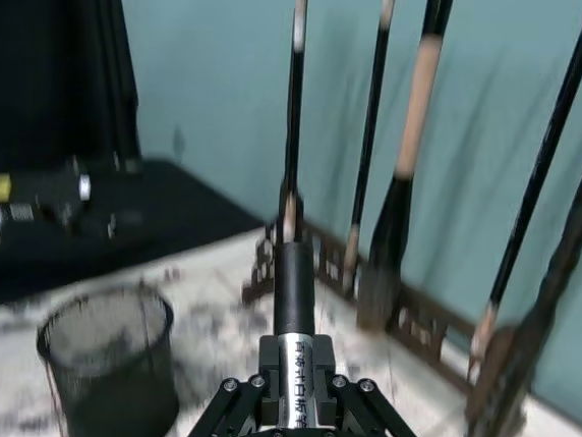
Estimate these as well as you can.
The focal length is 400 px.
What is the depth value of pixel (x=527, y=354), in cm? Depth: 23.9 centimeters.
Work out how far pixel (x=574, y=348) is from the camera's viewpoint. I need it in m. Maybe 0.328 meters.
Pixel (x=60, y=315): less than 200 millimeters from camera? nope
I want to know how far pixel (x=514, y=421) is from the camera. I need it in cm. I'd say 29.0 centimeters.
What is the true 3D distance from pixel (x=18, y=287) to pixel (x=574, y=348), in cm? I'd say 55.7 centimeters.
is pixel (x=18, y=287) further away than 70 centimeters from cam nope
